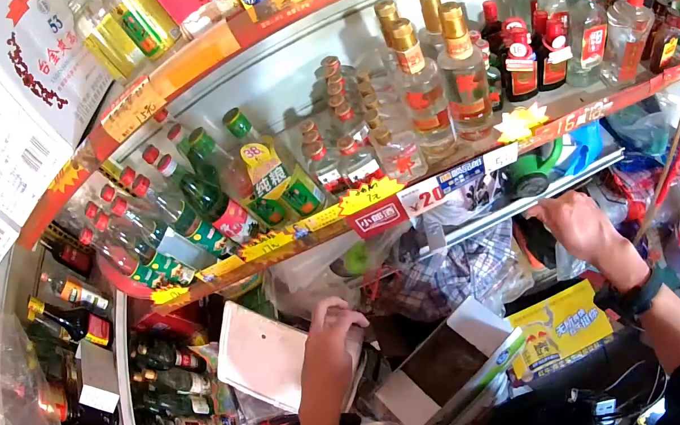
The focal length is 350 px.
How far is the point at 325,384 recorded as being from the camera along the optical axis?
1.324 ft

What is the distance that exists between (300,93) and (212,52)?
0.473 meters

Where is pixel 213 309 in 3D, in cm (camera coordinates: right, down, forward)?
(-50.5, 36.7, 125.8)

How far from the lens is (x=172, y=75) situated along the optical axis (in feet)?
1.038

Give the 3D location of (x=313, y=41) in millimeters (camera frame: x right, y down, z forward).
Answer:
(-68, -351, 660)

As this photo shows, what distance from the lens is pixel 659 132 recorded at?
0.667 m

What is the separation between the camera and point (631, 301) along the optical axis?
1.014ft

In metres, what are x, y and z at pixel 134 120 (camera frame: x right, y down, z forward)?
(-0.250, -0.103, 0.349)

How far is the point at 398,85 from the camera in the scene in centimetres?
51.3

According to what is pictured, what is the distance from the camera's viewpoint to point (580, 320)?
1.075 metres

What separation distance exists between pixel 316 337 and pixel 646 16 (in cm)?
75.5

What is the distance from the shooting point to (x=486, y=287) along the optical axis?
3.164ft

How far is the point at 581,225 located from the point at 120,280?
1222mm

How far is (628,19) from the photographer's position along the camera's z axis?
0.371 meters

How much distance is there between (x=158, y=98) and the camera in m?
0.334

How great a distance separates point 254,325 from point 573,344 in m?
1.142
